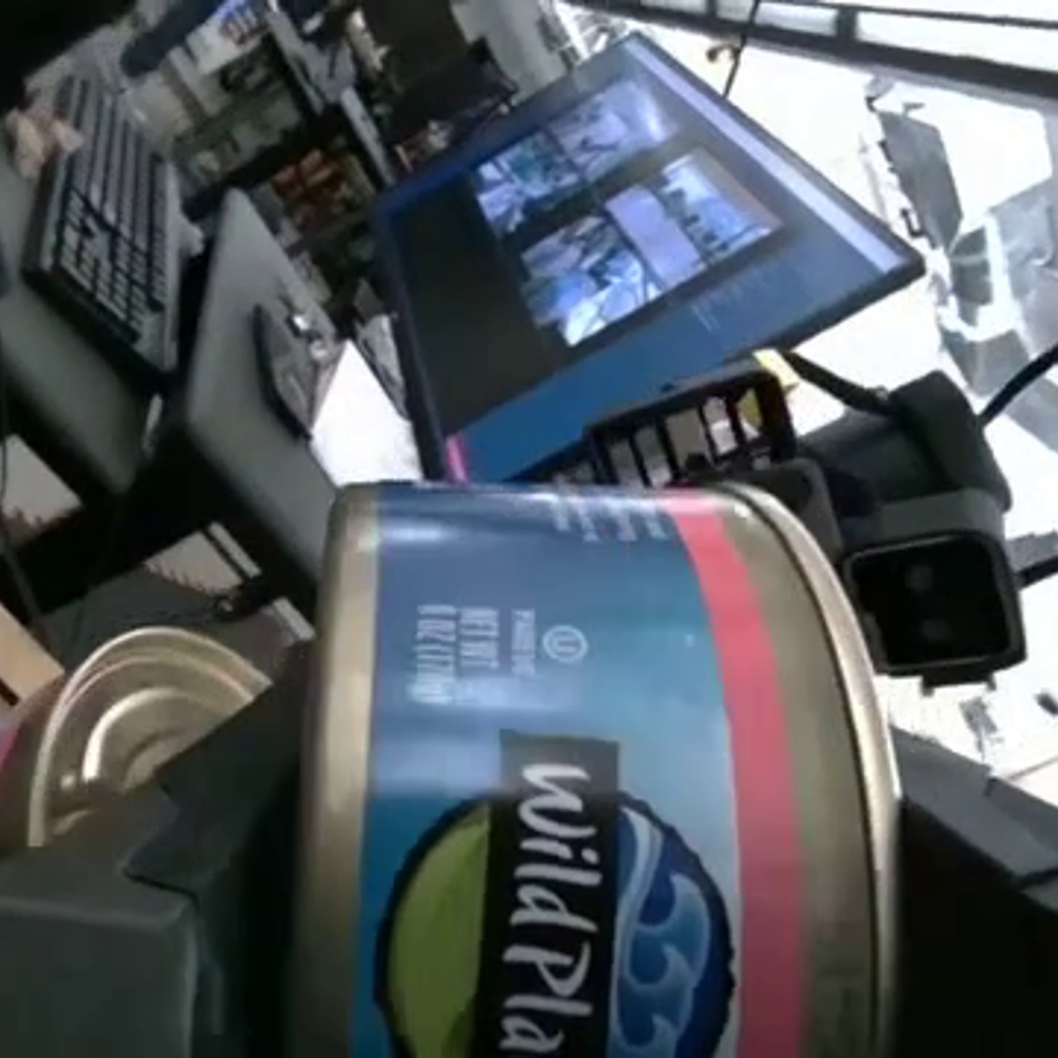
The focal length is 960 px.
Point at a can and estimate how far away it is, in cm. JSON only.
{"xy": [601, 780], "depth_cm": 7.3}
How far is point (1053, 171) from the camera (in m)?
3.374
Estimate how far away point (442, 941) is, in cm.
7.1
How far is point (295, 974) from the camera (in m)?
0.072
